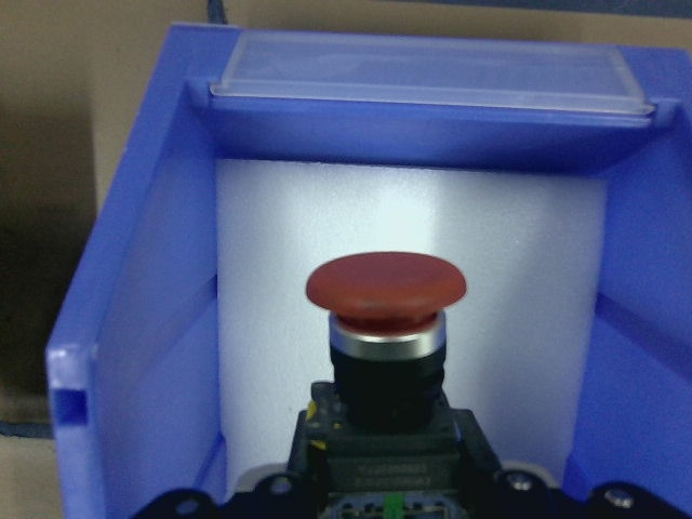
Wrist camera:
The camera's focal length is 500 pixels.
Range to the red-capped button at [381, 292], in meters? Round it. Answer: roughly 0.12 m
